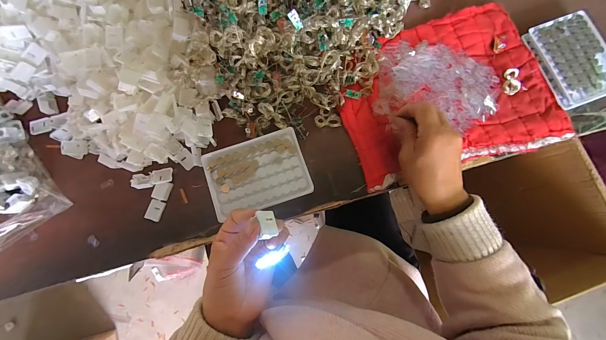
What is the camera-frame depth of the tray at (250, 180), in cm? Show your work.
Opposite edges: (209, 191), (304, 160)
Physical size across the line of sight ≈ 13.8 cm
Size in pixels = √((304 − 209)² + (191 − 160)²) = 100 px
Focal length ≈ 260 px
Depth = focal length × physical size ÷ size in pixels = 260 × 13.8 ÷ 100 = 35.9 cm
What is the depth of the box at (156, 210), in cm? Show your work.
Opposite edges: (159, 200), (151, 220)
Physical size across the line of sight ≈ 3.0 cm
Size in pixels = √((159 − 151)² + (220 − 200)²) = 22 px
Depth = focal length × physical size ÷ size in pixels = 260 × 3.0 ÷ 22 = 35.5 cm
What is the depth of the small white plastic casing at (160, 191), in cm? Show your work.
Opposite edges: (166, 182), (159, 200)
Physical size across the line of sight ≈ 2.6 cm
Size in pixels = √((166 − 159)² + (200 − 182)²) = 19 px
Depth = focal length × physical size ÷ size in pixels = 260 × 2.6 ÷ 19 = 35.6 cm
